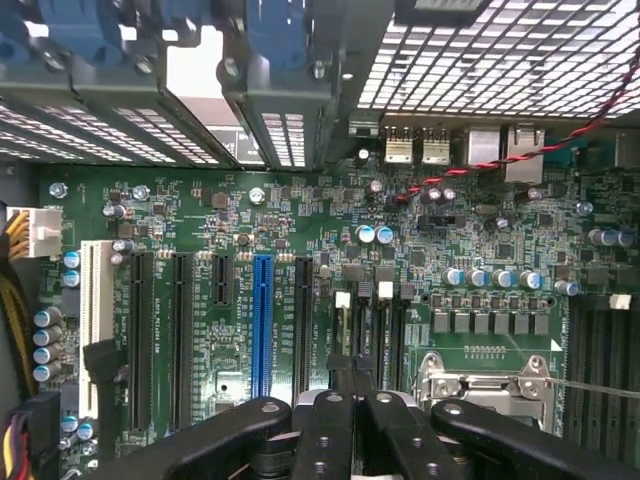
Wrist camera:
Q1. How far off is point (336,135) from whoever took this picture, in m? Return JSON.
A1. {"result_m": 0.186}

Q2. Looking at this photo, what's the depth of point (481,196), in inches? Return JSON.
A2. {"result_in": 8.0}

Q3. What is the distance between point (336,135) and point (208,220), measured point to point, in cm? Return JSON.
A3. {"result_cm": 7.7}

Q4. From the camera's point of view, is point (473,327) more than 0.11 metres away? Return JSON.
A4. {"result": true}

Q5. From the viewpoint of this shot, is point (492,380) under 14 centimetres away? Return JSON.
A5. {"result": false}

